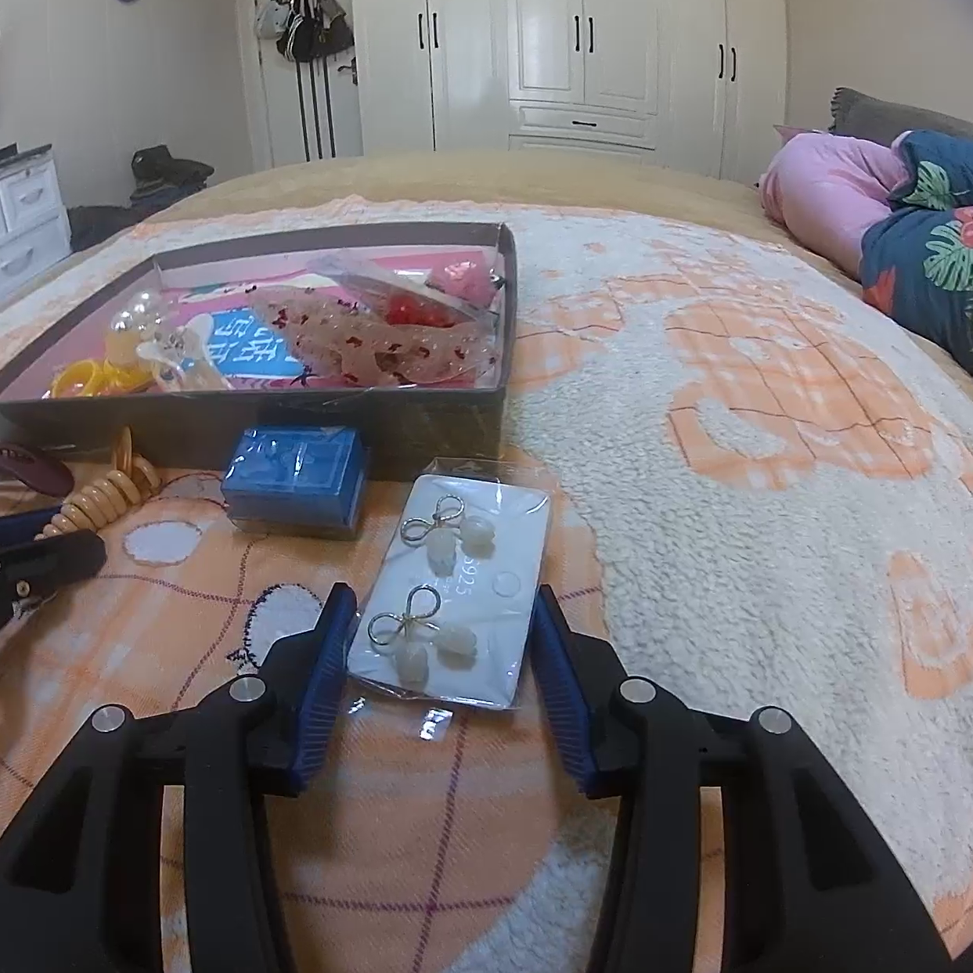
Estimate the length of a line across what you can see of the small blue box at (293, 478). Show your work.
Real size ≈ 3.4 cm
Endpoints: (290, 531), (297, 427)
Size in the image = √((297 − 290)² + (531 − 427)²) = 104 px
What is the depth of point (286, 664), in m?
0.084
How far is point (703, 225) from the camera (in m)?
0.537
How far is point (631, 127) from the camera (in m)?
1.877
